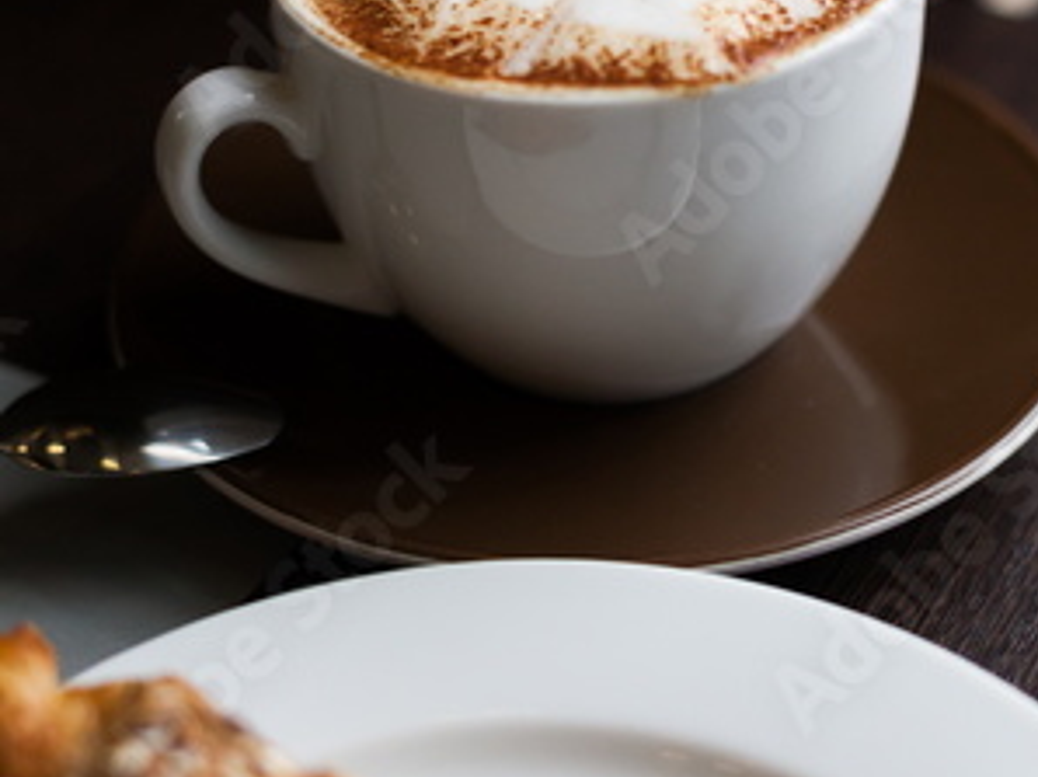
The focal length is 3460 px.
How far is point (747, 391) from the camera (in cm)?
54.9
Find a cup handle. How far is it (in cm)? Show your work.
Location: (249, 242)
Edges: (186, 85), (346, 308)
Apparent size = sqrt((346 - 186)^2 + (308 - 85)^2) = 274 px
Physical size: about 4.3 cm
Distance from the camera = focal length * physical size / apparent size = 3460 * 4.3 / 274 = 54.3 cm
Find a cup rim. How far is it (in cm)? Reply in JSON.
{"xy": [566, 88], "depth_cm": 50.1}
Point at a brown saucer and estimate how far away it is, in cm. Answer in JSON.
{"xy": [663, 465], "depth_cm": 53.2}
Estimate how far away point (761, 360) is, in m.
0.556
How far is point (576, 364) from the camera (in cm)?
53.8
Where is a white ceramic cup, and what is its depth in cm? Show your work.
Location: (569, 193)
Edges: (165, 193), (882, 186)
Apparent size = sqrt((882 - 165)^2 + (193 - 186)^2) = 717 px
Physical size: about 10.8 cm
Distance from the camera = focal length * physical size / apparent size = 3460 * 10.8 / 717 = 52.1 cm
